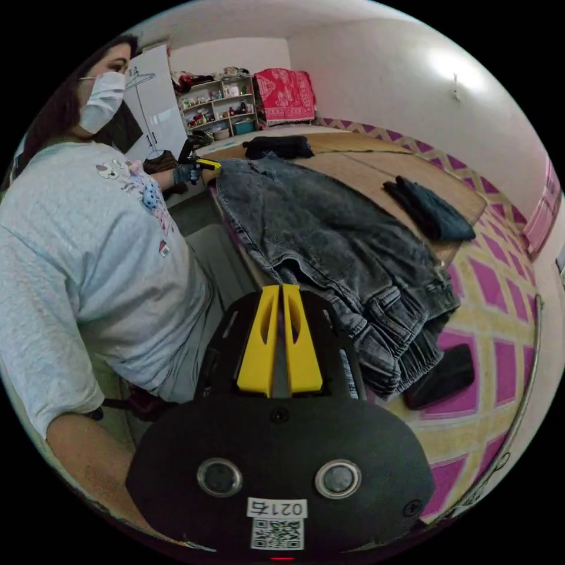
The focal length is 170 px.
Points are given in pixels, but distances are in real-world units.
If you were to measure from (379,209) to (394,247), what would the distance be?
17.7 cm

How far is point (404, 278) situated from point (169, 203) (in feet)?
9.712

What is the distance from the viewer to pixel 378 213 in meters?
0.422

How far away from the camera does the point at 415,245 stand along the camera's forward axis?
1.128ft

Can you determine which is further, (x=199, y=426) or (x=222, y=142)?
(x=222, y=142)

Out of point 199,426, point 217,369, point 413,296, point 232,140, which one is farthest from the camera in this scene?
point 232,140

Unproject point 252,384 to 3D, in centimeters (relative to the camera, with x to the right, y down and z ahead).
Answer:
(-1.3, 3.9, 6.0)

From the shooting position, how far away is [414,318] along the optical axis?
22.8cm

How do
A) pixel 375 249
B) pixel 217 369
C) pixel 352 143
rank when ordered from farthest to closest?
pixel 352 143 > pixel 375 249 > pixel 217 369

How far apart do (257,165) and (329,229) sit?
0.600m

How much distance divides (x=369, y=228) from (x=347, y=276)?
18.6 centimetres

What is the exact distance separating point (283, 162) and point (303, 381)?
38.35 inches

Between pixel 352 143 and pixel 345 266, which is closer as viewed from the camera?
pixel 345 266

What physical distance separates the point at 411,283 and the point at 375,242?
0.130m

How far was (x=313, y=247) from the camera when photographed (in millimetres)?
354

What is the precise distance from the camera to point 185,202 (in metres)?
2.108

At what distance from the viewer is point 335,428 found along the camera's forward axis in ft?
0.130

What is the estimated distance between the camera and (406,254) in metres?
0.327

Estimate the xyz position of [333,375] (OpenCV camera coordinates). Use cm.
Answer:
(2.0, 3.7, 6.2)

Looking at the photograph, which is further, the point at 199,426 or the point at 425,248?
the point at 425,248

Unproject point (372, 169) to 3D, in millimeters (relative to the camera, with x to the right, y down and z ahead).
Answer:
(459, -620, 676)

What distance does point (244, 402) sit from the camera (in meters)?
0.048

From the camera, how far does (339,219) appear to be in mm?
414
